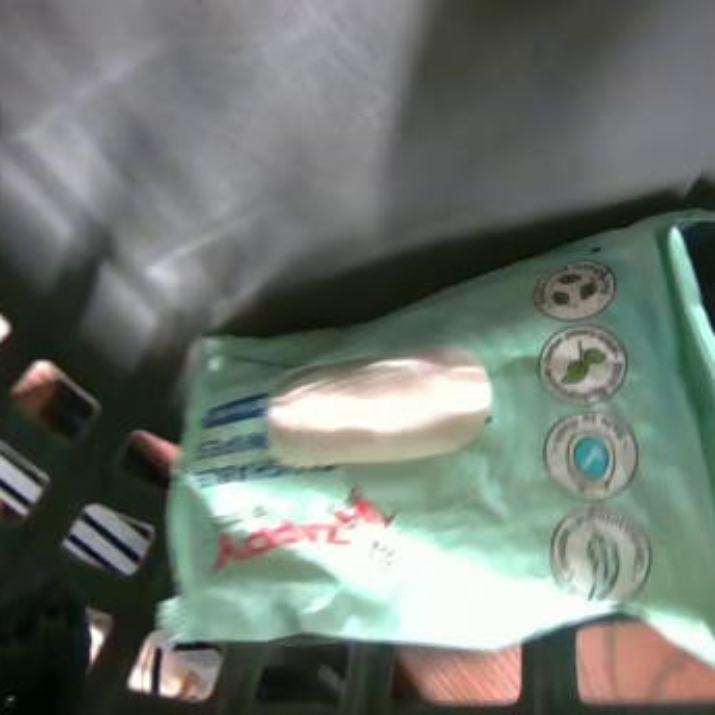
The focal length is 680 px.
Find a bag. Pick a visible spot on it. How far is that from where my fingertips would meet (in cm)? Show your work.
Where the fingertips would meet: at (398, 613), depth ~ 9.5 cm
Bag: at (472, 477), depth ~ 11.1 cm
Ahead = object depth - fingertip depth = 11.1 - 9.5 = 1.6 cm
Right of the fingertips ~ 1.2 cm
Down from the fingertips ~ -1.7 cm
Straight-line distance = sqrt(ahead**2 + right**2 + down**2) = sqrt(1.6**2 + 1.2**2 + (-1.7)**2) = 2.6 cm
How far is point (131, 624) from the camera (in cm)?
15.6
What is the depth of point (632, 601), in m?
0.099
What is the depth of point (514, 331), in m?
0.118
